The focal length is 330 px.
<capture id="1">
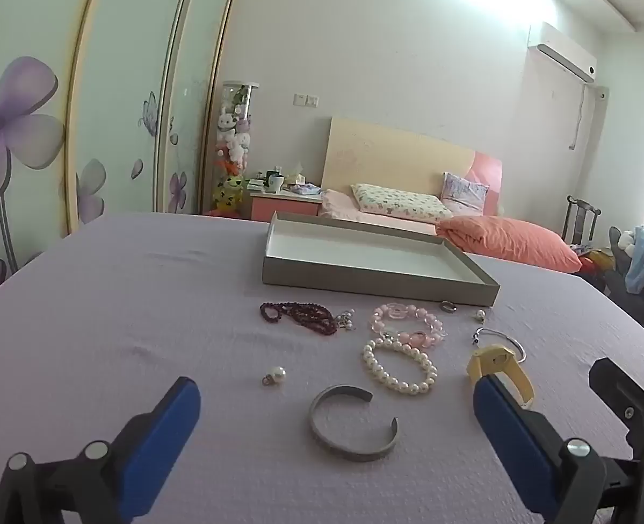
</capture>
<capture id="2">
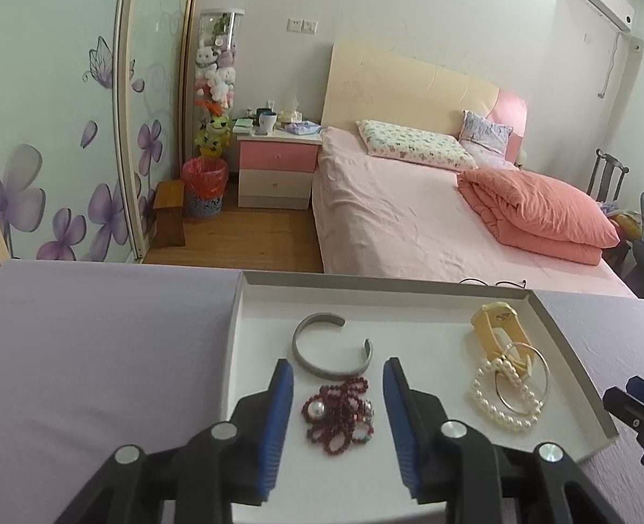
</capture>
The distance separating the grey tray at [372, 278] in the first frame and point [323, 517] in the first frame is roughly 11 inches.
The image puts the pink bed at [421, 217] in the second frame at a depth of 47 inches.
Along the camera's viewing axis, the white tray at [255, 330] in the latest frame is 11 inches out.
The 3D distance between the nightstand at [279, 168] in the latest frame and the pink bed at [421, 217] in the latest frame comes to 37 inches.
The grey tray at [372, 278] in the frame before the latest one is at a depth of 16 inches.
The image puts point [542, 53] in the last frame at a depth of 68 inches.
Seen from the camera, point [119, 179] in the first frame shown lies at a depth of 43 inches.
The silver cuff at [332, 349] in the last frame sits 11 inches from the camera.
